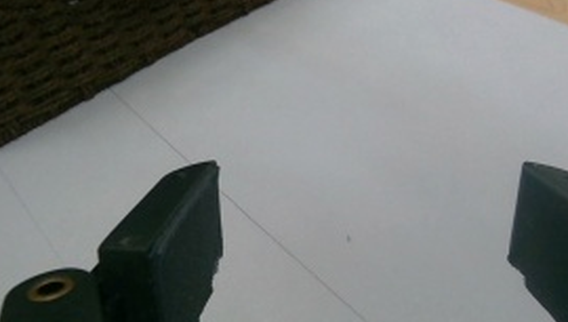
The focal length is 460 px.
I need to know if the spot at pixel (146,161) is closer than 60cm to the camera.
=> Yes
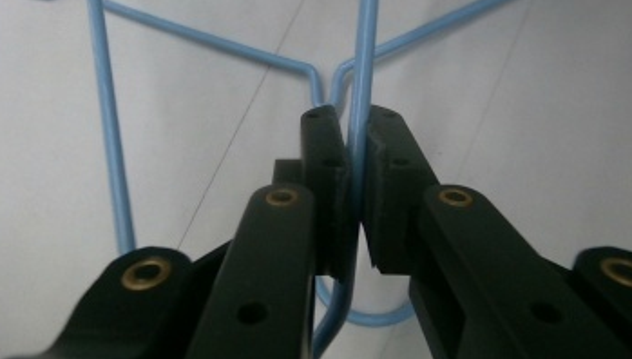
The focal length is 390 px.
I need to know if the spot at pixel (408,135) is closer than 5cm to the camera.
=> No
